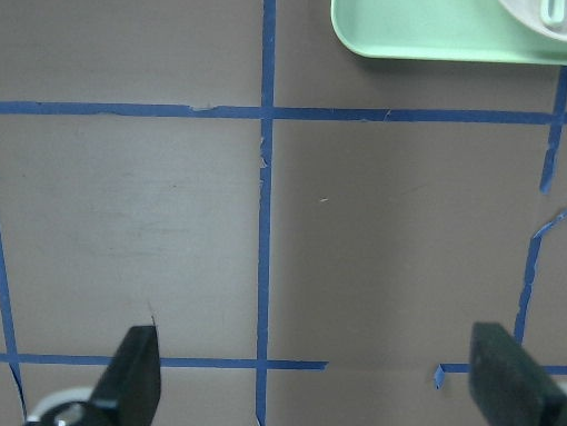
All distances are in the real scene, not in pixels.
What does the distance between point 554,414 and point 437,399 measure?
17.04 inches

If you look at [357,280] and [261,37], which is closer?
[261,37]

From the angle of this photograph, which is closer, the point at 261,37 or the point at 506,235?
the point at 261,37

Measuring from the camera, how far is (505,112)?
427 mm

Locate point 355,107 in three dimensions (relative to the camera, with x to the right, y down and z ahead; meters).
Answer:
(0.058, -0.086, 0.425)

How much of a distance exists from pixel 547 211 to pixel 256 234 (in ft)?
0.827

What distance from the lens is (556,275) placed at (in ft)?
1.535

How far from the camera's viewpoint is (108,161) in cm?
43.7

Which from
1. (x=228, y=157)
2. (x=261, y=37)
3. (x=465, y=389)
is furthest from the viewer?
(x=465, y=389)

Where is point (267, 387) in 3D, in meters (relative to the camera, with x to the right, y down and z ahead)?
(-0.016, 0.168, 0.501)

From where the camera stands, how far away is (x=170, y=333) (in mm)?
483

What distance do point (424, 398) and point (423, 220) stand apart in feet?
0.593

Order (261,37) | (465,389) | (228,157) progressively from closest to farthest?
(261,37), (228,157), (465,389)

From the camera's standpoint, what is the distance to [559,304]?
0.476m

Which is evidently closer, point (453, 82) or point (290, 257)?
point (453, 82)

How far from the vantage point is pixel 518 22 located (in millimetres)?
406

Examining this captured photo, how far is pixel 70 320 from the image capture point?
47.9 cm

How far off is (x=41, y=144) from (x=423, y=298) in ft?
1.177

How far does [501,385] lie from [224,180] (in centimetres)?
34.1

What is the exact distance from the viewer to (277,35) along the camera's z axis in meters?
0.409

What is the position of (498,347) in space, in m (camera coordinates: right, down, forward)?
(0.053, 0.033, 0.128)

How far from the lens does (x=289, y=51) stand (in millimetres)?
413

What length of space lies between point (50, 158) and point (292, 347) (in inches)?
10.76
